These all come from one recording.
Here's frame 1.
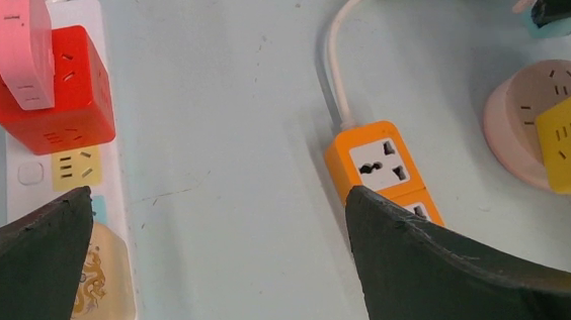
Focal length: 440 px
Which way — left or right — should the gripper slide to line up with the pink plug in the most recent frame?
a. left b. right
a
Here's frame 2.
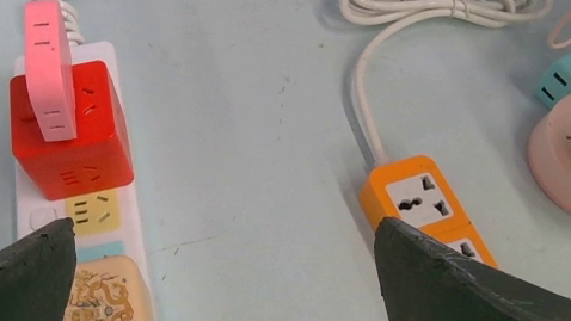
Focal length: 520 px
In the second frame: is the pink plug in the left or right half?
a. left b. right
a
